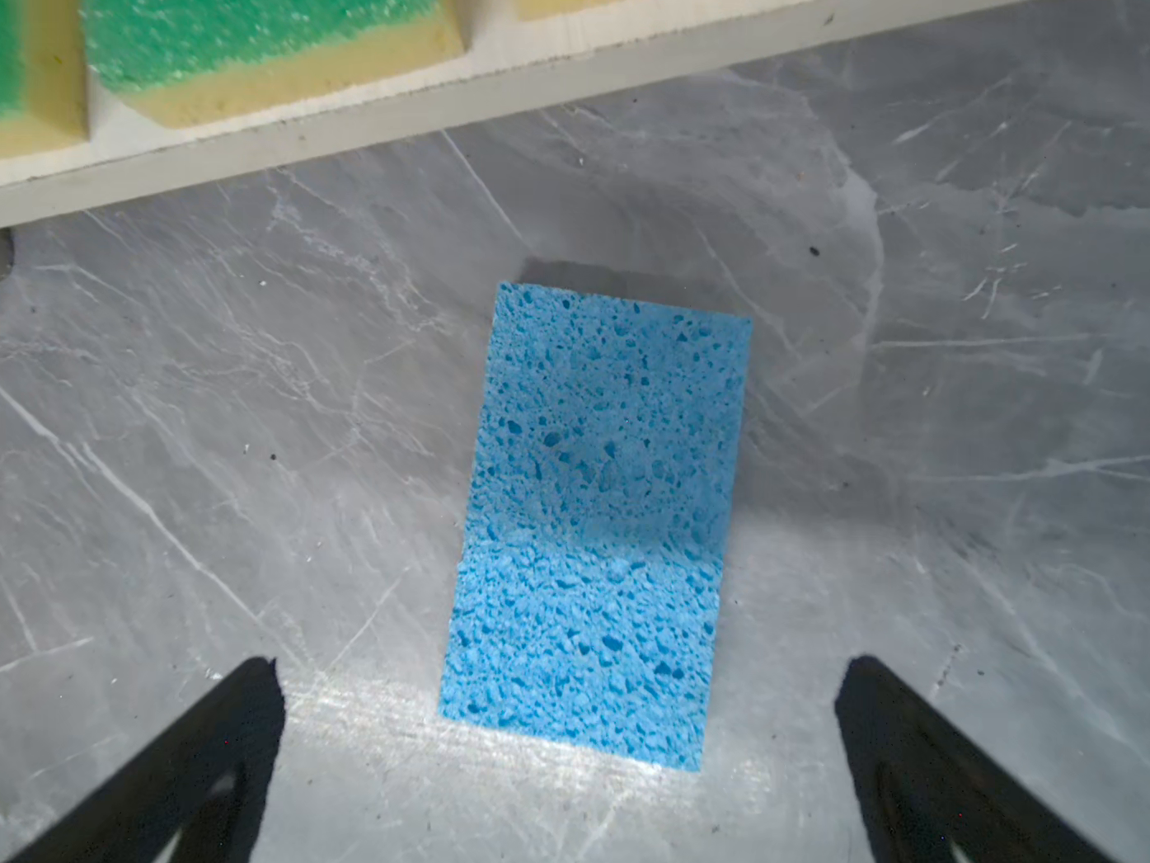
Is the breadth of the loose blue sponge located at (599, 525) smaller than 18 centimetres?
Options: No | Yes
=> Yes
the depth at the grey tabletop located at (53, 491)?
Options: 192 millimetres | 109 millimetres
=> 192 millimetres
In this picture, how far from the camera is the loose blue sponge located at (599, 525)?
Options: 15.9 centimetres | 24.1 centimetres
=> 15.9 centimetres
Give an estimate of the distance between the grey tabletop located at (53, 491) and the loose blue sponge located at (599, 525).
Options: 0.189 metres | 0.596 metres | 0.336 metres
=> 0.189 metres
